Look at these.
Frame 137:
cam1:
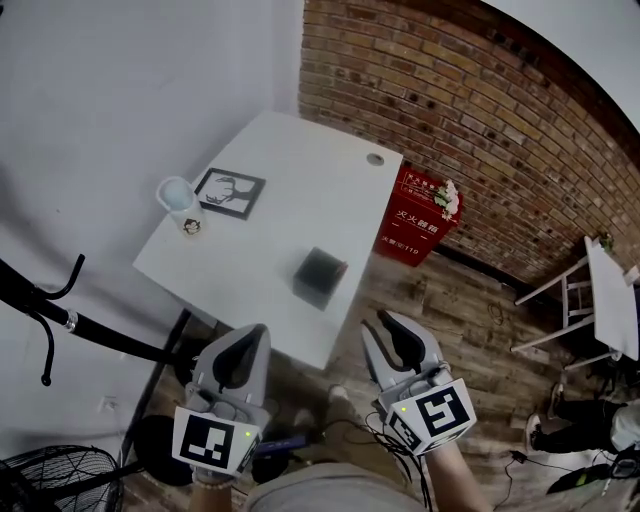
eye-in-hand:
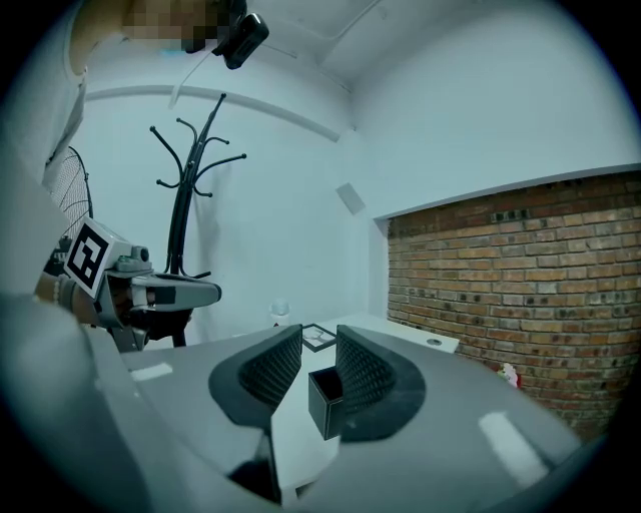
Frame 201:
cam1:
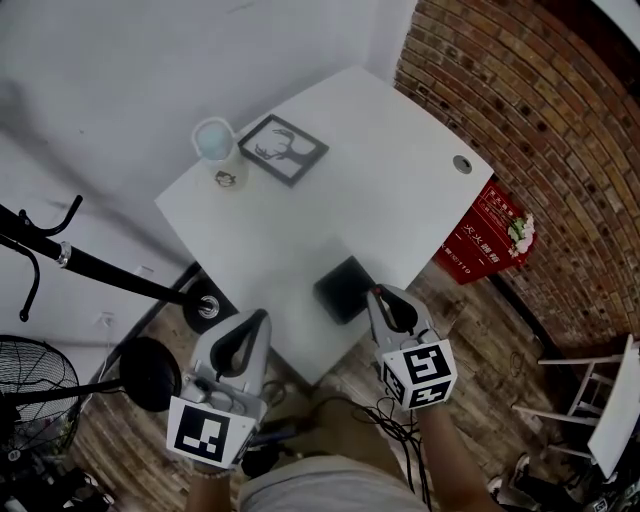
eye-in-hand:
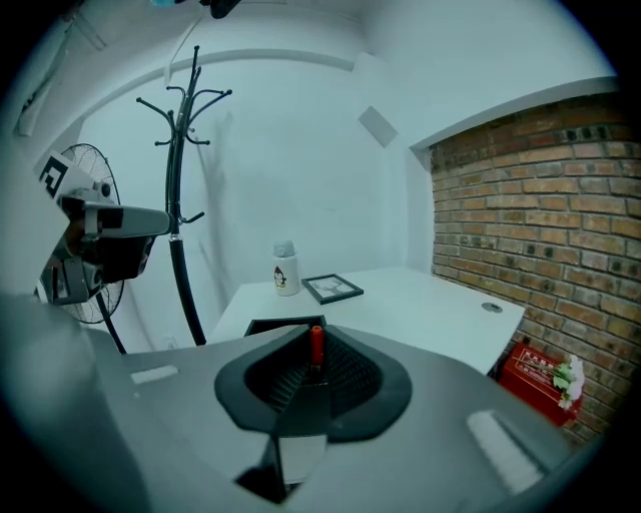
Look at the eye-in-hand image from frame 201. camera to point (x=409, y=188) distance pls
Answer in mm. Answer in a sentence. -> That's 649 millimetres.
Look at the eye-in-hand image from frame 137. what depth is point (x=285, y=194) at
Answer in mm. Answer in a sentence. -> Its depth is about 819 millimetres.
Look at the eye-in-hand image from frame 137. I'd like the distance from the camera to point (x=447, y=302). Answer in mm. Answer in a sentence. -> It's about 648 millimetres away.
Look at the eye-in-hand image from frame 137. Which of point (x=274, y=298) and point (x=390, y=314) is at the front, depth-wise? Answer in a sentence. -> Point (x=274, y=298) is closer.
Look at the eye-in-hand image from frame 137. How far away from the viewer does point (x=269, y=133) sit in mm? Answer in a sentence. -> The camera is 781 millimetres from point (x=269, y=133).
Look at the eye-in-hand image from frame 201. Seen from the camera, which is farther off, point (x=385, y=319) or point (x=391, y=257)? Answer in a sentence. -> The farther one is point (x=391, y=257).
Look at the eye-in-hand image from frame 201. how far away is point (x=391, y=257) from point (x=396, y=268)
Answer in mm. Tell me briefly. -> Around 106 millimetres.
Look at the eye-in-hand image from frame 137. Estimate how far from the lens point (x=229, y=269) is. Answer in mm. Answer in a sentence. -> It's about 650 millimetres away.
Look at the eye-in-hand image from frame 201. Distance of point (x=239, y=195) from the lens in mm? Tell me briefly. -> Approximately 604 millimetres.
